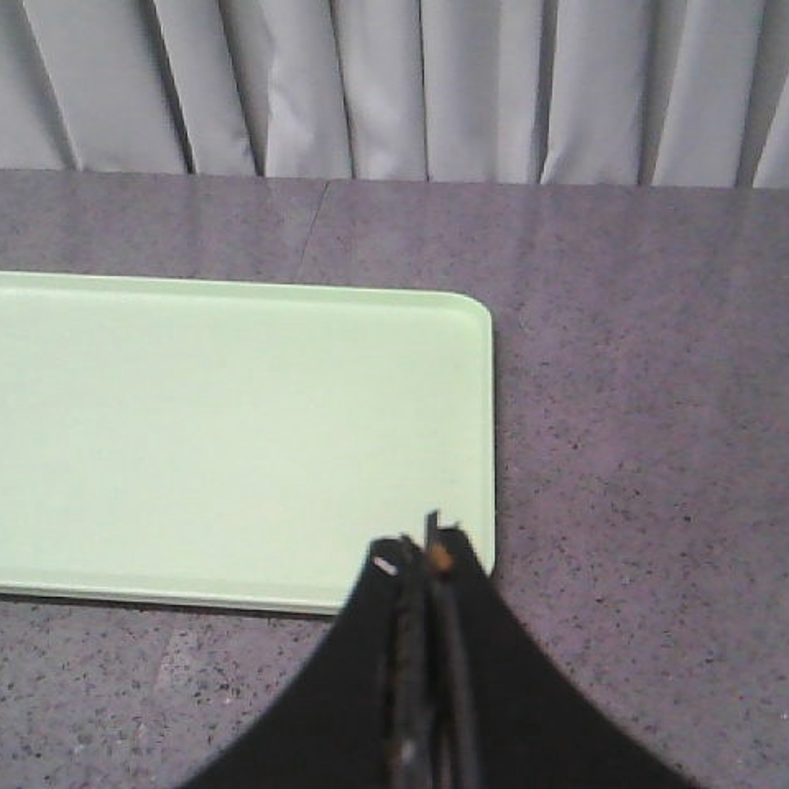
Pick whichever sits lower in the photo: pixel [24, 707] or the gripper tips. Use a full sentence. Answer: In the photo, pixel [24, 707] appears lower than the gripper tips.
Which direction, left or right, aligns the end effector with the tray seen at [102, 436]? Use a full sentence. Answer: The lateral correction needed for the tray is to the left.
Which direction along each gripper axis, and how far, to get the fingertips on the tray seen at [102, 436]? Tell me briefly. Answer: You'd move 17.0 cm left, 11.6 cm down and 30.4 cm forward.
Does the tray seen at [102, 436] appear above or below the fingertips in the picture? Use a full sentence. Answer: In the picture, the tray seen at [102, 436] is above the fingertips.
